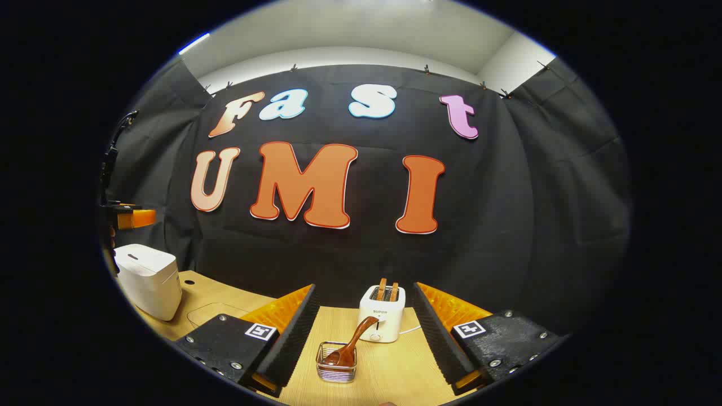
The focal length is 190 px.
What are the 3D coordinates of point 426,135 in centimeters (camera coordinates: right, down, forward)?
(24.8, -32.5, 63.1)

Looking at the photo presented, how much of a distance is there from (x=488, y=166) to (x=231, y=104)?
4.219 feet

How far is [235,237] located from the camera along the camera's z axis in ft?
1.85

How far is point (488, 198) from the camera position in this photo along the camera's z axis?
62.0 centimetres

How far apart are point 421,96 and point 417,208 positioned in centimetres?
59.6

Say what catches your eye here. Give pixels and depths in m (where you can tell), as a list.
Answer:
- rice cooker [148,279]
- wooden spoon [352,341]
- chopstick holder [337,362]
- toaster [382,316]: 0.385 m

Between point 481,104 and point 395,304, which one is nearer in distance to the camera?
point 395,304

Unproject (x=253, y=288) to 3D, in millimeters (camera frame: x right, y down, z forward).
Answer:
(-457, 382, 581)

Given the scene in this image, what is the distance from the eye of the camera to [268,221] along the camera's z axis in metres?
0.58

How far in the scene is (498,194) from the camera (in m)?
0.59

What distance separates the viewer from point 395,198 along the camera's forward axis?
0.61 m

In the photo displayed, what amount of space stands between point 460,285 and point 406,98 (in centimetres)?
91.4

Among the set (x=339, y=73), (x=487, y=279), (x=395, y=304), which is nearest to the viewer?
(x=395, y=304)

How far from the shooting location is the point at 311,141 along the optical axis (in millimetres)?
599

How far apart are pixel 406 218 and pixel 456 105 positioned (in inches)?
26.87

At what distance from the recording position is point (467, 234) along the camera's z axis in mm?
621

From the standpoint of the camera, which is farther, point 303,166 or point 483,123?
point 483,123

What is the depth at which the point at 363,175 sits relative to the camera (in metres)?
0.60
